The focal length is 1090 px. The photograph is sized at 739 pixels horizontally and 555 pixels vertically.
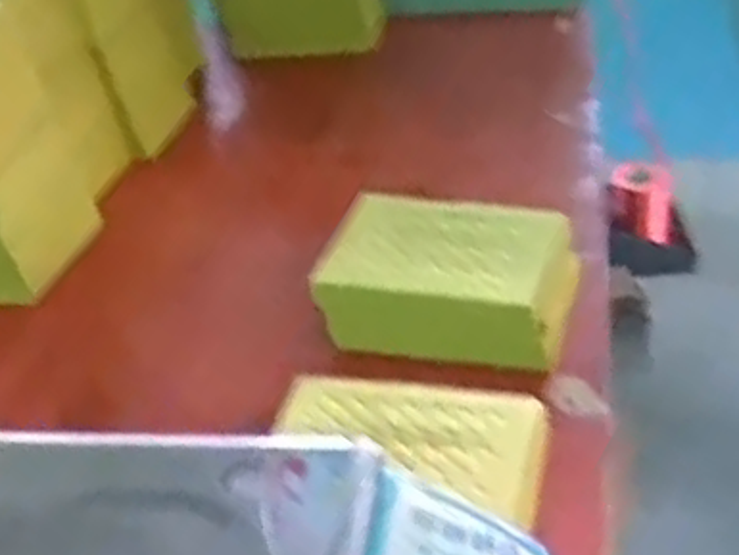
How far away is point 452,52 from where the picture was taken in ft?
3.789

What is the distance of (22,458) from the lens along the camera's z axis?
570mm

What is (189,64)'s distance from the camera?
117.5 centimetres

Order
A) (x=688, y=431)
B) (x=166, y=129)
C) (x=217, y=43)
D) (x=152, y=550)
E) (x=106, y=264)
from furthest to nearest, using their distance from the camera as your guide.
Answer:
(x=688, y=431)
(x=217, y=43)
(x=166, y=129)
(x=106, y=264)
(x=152, y=550)

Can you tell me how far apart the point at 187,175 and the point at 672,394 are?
117.0 cm

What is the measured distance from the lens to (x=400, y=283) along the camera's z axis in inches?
29.34

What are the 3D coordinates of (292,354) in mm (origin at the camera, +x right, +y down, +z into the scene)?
(-56, 56, 804)

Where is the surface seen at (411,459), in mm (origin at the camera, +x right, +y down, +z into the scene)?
(25, 108, 649)

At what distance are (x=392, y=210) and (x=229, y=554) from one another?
360mm

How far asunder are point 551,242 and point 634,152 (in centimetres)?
161.0

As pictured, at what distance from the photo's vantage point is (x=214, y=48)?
1.311m

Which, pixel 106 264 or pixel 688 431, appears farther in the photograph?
pixel 688 431

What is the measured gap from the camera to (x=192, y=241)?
3.037ft

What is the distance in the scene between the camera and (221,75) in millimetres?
1332

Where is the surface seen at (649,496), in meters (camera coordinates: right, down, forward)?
(0.454, 0.354, 1.740)

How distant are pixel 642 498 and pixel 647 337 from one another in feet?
1.023

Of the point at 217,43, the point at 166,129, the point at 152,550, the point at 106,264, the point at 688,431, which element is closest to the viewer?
the point at 152,550

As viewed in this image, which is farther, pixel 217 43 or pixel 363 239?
pixel 217 43

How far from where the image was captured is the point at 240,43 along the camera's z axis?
1.223 meters

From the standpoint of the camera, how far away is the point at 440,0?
4.905 ft

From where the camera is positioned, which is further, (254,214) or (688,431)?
(688,431)

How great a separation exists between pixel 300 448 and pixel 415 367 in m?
0.198

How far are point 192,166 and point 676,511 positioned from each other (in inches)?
42.87
